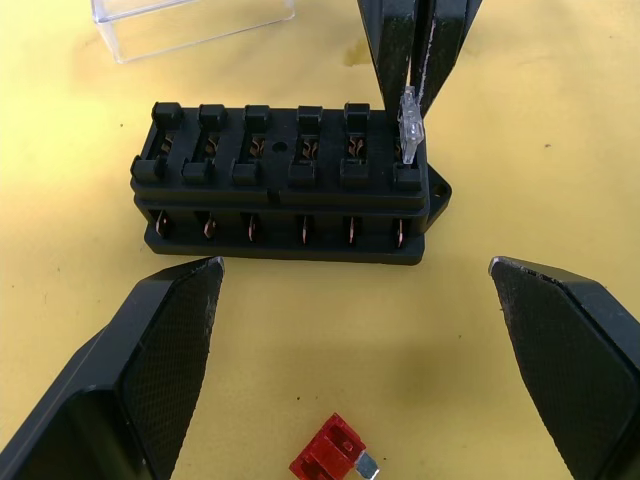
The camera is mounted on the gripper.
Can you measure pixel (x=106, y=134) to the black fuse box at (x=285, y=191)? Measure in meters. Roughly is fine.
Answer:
0.10
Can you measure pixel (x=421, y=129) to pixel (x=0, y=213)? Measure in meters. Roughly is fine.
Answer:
0.16
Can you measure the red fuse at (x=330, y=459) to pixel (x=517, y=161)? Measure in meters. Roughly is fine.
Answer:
0.13
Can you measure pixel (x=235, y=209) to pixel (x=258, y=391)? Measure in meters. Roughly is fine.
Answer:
0.06
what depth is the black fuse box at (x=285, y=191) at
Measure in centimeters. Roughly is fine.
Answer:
12
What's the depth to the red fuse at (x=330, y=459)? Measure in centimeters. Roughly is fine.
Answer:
11
